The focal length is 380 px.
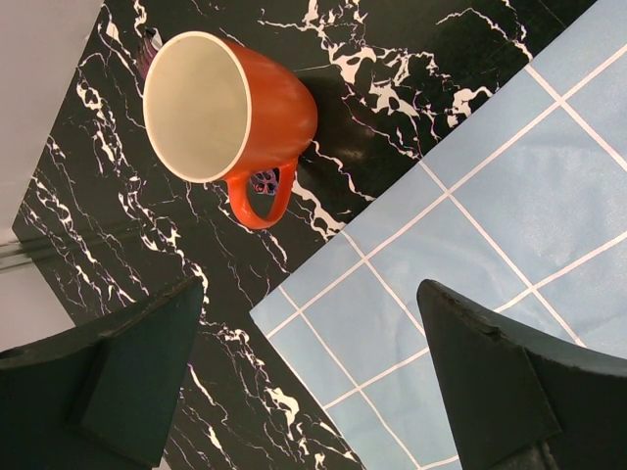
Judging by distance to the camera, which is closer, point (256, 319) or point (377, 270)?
point (377, 270)

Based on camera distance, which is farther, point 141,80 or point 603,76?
point 141,80

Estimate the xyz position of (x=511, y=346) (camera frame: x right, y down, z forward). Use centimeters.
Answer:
(4.3, 2.4, 8.3)

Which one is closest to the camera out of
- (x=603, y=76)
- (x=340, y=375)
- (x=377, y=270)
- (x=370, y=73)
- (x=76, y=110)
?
(x=603, y=76)

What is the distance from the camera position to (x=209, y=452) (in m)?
0.443

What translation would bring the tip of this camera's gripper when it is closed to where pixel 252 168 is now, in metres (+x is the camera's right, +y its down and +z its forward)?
(-0.036, -0.062, 0.084)

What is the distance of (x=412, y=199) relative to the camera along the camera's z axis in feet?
0.883

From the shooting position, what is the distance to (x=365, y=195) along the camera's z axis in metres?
0.288

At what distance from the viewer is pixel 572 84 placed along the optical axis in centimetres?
21.4

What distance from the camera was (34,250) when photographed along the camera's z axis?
1.729 feet

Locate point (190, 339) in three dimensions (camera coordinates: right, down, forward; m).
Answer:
(-0.045, 0.036, 0.137)

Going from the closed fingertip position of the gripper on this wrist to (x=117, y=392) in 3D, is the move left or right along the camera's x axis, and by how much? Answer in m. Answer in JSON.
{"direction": "left", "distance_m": 0.043}

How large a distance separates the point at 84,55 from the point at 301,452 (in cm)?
46.5

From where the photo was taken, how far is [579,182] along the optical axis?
0.729ft

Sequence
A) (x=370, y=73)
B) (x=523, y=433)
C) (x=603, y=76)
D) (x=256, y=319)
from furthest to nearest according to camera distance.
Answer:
(x=256, y=319) > (x=370, y=73) > (x=603, y=76) > (x=523, y=433)

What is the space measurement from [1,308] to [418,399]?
0.563 meters

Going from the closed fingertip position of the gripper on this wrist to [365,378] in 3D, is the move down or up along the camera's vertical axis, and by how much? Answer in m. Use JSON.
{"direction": "down", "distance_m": 0.098}

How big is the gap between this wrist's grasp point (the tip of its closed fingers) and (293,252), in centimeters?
18.0

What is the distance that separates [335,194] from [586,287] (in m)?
0.177

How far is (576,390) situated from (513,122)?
210 mm

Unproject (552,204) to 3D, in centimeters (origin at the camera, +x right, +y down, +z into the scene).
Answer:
(14.5, -2.1, 23.1)

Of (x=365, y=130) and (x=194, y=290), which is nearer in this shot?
(x=194, y=290)

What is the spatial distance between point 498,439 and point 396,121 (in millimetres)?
220

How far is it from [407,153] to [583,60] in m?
0.109

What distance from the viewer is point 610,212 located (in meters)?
0.219

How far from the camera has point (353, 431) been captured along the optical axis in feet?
1.110

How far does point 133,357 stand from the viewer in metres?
0.093
